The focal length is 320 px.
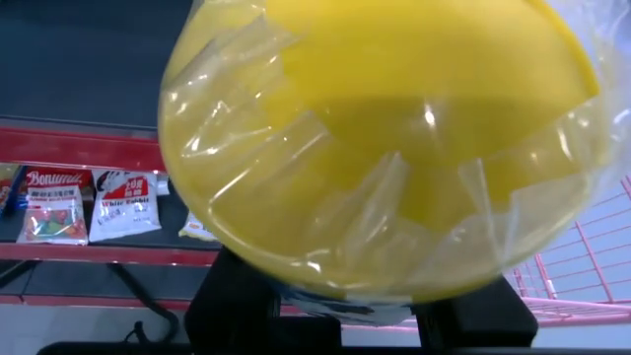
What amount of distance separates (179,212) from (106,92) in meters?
0.404

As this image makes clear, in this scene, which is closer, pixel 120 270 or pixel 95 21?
pixel 95 21

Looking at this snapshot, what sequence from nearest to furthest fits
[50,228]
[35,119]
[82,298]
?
[35,119] → [50,228] → [82,298]

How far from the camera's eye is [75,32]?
0.374 meters

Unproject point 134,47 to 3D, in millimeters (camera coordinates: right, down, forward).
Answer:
(-198, -146, 370)

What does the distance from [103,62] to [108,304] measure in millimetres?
933

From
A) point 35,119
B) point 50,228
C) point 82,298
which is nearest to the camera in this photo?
point 35,119

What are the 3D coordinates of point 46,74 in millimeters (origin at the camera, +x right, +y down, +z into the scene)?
(-272, -106, 339)

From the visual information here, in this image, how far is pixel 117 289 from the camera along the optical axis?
100.9 centimetres

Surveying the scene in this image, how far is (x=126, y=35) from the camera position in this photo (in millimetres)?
379

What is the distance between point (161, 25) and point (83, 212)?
1.505 feet

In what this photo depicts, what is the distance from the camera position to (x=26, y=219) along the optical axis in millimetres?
649

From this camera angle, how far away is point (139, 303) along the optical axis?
100.4cm

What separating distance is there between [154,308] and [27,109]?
0.855m

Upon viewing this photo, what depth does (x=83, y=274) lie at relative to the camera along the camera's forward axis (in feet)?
3.334

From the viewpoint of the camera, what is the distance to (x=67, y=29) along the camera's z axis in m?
0.375

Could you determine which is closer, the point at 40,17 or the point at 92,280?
the point at 40,17

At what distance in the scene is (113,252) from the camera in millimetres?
666

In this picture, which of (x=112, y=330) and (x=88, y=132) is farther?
(x=112, y=330)

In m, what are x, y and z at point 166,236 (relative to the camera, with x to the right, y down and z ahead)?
(-0.297, 0.122, 0.673)

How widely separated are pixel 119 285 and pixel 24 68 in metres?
0.861

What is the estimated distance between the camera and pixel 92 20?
386 millimetres

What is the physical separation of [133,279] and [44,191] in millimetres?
455
